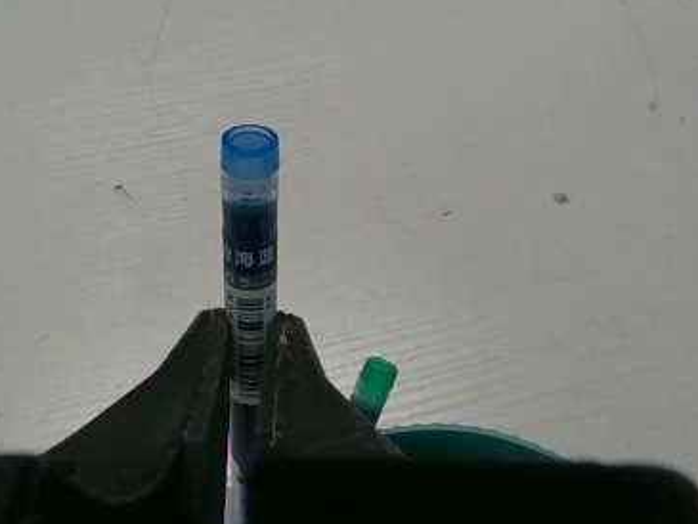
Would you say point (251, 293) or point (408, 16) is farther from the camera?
Point (408, 16).
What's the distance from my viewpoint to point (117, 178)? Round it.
Approximately 14in.
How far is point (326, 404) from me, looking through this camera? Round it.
Approximately 4in.
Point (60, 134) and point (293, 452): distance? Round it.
Approximately 12in.
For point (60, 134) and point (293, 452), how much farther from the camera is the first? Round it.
Approximately 11in.
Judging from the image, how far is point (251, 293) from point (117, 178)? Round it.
Approximately 9in.
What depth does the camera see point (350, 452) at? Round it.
Approximately 3in.
